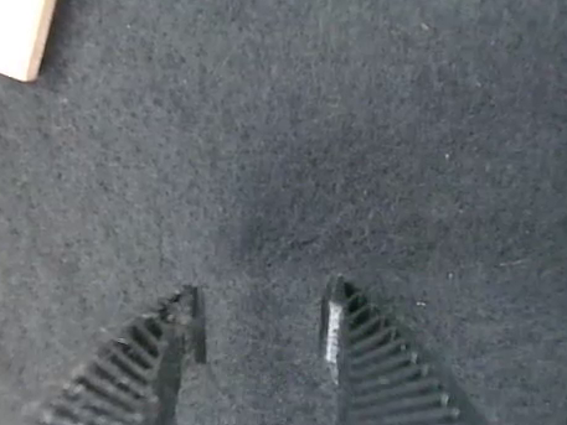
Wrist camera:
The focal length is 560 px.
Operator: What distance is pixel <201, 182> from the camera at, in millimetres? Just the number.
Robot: 126
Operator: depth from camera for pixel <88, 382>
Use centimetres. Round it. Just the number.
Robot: 9
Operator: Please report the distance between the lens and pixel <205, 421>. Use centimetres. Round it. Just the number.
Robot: 14
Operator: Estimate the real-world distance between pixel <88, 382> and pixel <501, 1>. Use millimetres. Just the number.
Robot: 107
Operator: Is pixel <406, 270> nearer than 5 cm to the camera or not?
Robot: no
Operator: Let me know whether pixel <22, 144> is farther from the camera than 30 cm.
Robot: no
